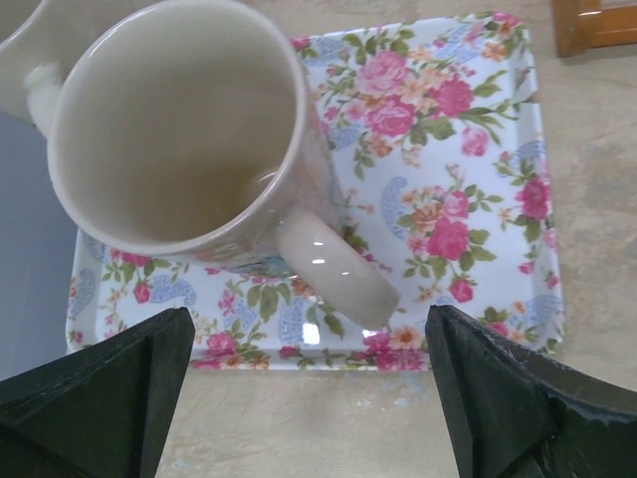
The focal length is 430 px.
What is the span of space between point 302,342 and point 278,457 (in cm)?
6.7

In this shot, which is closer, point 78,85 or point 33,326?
point 78,85

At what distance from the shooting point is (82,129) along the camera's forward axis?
0.158m

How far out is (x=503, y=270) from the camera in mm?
237

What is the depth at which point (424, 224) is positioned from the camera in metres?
0.253

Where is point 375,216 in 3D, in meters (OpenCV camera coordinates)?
(0.035, -0.014, 0.261)

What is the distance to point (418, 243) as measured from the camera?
0.251 m

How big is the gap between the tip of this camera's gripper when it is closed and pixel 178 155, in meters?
0.108

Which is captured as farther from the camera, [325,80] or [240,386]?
[325,80]

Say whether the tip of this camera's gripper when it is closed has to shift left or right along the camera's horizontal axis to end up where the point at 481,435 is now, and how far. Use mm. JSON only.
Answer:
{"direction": "right", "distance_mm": 41}

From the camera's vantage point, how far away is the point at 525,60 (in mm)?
249

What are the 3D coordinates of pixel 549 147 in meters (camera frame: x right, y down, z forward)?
(0.138, -0.054, 0.249)

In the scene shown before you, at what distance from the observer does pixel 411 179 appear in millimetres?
261

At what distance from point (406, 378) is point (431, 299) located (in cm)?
4.7

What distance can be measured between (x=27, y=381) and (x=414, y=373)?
0.645 feet

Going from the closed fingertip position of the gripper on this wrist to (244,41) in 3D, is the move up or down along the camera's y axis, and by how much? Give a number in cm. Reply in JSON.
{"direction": "up", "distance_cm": 10.0}

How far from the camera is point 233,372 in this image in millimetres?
263

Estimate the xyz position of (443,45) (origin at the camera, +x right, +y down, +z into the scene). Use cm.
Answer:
(8.1, -12.6, 27.5)

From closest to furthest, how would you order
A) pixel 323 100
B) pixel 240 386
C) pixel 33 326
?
pixel 240 386, pixel 323 100, pixel 33 326

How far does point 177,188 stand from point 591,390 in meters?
0.185

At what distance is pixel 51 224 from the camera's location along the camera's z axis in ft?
1.073

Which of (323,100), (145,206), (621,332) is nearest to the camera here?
(145,206)

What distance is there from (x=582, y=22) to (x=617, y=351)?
7.00 inches

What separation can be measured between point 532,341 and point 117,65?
0.233m

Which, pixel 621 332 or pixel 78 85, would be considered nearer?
pixel 78 85

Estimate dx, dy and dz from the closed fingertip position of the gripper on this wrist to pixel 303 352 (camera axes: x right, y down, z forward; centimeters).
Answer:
(-0.6, 4.0, 10.2)

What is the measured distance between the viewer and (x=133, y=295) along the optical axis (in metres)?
0.287
